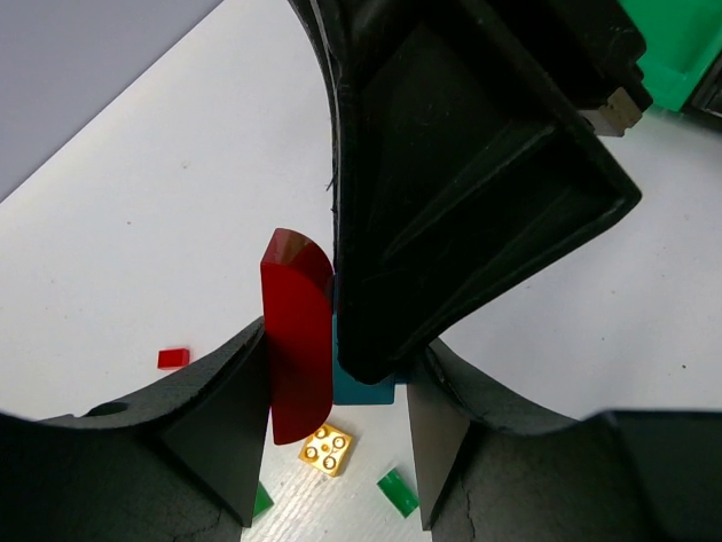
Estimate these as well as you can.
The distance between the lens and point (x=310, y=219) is 43.4cm.
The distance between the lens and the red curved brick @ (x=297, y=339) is 12.7cm.
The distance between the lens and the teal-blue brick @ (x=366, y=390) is 13.3cm.
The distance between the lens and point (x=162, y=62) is 53.9cm.
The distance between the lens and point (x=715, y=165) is 40.8cm.
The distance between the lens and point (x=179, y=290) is 42.2cm.
